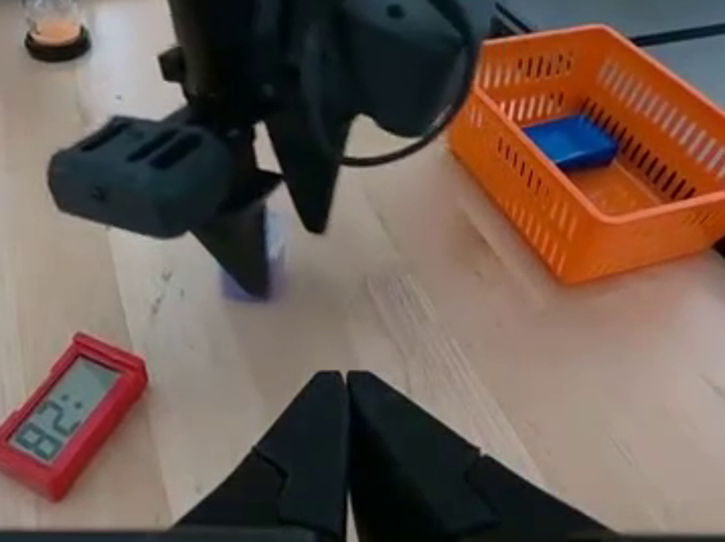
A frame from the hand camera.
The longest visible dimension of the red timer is 62mm.
